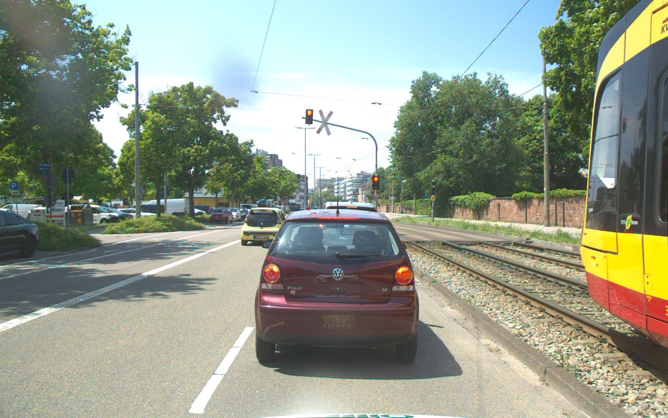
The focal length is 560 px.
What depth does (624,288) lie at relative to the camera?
5405 millimetres

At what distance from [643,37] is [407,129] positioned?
66904 millimetres

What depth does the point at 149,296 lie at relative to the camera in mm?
9354

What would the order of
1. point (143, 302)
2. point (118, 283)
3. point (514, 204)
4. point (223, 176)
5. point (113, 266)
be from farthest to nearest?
point (223, 176)
point (514, 204)
point (113, 266)
point (118, 283)
point (143, 302)

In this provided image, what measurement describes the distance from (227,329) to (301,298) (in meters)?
2.26

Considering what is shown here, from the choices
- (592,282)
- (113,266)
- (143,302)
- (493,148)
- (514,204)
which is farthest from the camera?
(493,148)

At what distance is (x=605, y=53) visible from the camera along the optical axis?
5970mm

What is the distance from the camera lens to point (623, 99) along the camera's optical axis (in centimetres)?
544

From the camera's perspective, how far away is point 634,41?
17.7 feet

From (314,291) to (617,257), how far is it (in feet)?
9.83

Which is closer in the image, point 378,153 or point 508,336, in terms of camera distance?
point 508,336

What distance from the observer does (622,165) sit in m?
5.54

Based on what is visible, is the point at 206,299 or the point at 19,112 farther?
the point at 19,112

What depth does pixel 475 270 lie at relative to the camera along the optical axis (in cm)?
1318

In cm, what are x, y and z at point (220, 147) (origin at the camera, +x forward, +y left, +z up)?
(4814, 1023, 478)

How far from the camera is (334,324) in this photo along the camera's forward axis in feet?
16.4

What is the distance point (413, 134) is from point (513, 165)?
14.1 m

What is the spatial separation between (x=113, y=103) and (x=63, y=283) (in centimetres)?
1701

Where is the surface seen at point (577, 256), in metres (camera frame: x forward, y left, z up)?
(6.87, -2.90, -0.60)

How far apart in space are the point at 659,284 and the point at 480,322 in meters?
3.00

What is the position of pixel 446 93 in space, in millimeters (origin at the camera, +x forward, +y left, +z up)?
(69073, -13101, 13090)

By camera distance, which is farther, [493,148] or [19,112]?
[493,148]

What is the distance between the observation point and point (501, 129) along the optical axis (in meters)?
69.8
